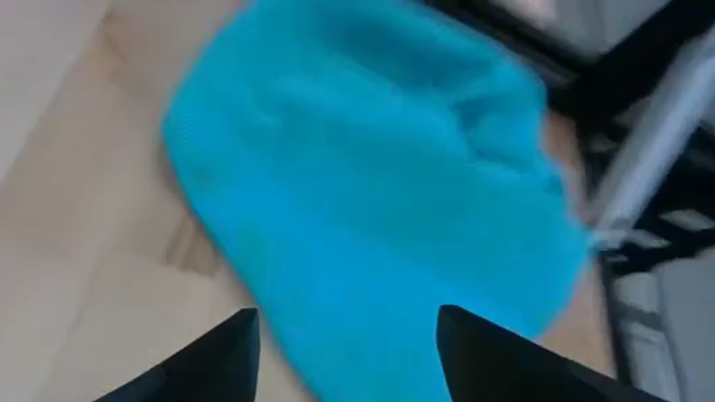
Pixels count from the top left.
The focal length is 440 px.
1. how far is the blue towel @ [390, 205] off the gripper centerline, left or right? No need to be exact.
3 centimeters to the right
2. If the hand keeps moving straight where it points, how far until the fingertips are level with the blue towel? No need to be exact.
11 centimeters
